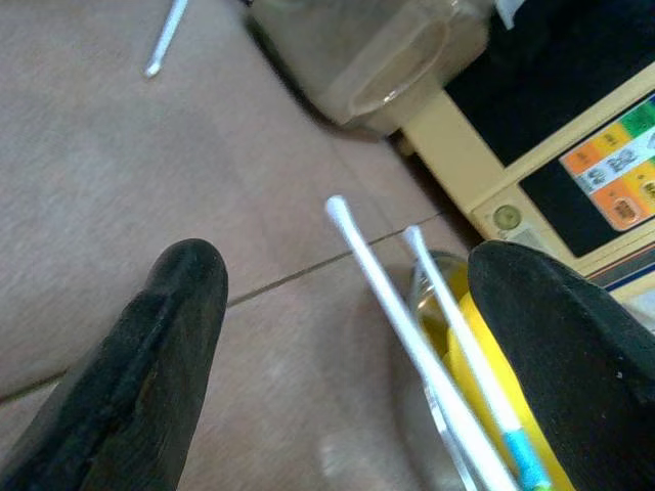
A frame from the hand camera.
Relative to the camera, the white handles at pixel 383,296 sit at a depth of 13.8 cm.
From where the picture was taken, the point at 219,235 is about 14.8 cm away.
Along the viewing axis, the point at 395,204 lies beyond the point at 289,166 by 7.3 cm.
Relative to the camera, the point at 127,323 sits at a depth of 6.6 cm.
